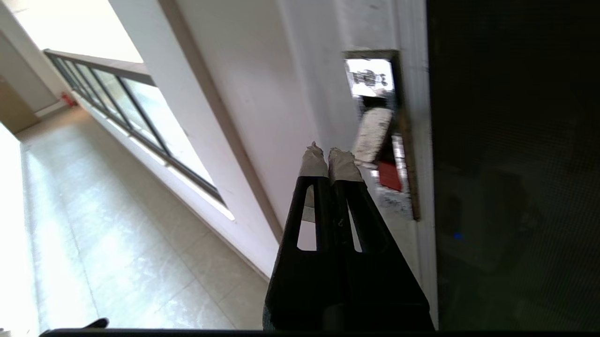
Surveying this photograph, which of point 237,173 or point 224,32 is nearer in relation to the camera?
point 224,32

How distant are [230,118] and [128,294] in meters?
1.79

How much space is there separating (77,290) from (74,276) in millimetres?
165

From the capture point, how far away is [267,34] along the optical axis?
1.581 ft

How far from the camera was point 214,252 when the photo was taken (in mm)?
2023

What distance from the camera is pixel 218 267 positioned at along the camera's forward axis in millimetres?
1926

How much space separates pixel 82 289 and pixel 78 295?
4.4 cm

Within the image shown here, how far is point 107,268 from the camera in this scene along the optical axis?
2.18 meters

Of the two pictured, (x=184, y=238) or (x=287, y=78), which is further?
(x=184, y=238)

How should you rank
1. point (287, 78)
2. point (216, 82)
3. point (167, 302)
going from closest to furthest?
point (287, 78) < point (216, 82) < point (167, 302)

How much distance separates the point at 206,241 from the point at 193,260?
14.8cm

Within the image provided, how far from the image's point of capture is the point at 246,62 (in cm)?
57.3

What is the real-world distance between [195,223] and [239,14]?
2018 millimetres

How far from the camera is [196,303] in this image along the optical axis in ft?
5.85

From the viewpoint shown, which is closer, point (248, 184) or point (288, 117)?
point (288, 117)

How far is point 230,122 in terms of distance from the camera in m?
0.79

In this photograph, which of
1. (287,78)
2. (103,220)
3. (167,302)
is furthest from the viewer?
(103,220)

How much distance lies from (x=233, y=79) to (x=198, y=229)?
1.79 metres

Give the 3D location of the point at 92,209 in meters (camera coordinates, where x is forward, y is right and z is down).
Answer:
(2.773, -1.925, 0.368)

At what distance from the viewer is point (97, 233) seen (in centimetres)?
250.3

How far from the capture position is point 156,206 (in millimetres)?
2538

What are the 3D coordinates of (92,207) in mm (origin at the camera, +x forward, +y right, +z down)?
(2798, -1942, 349)

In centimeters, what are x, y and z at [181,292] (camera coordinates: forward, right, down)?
(186.9, -74.1, 76.4)
